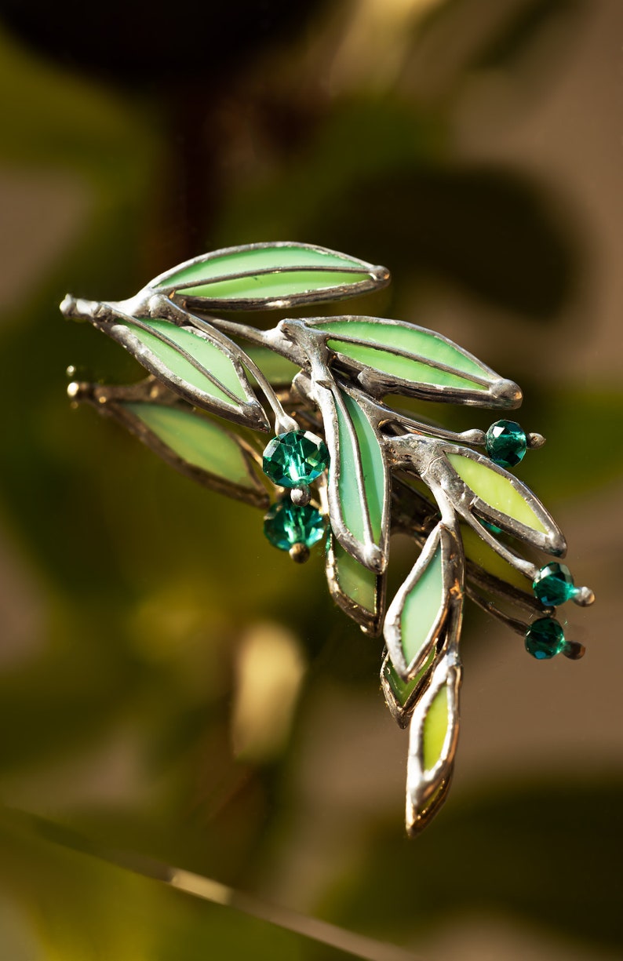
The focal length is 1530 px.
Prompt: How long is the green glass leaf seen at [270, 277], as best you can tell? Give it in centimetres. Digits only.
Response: 2.5

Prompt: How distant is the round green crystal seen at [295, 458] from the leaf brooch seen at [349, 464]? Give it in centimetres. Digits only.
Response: 0.6

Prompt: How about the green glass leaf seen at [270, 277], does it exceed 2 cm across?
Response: No.

